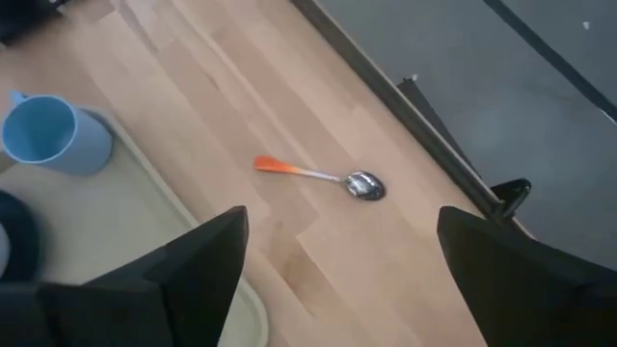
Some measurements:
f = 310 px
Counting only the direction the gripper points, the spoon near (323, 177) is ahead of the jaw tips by 0.337 metres.
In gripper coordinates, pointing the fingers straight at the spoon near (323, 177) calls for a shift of 0.013 metres right and 0.117 metres down.
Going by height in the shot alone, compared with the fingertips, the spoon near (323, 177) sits higher.
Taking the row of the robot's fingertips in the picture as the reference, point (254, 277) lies below it.
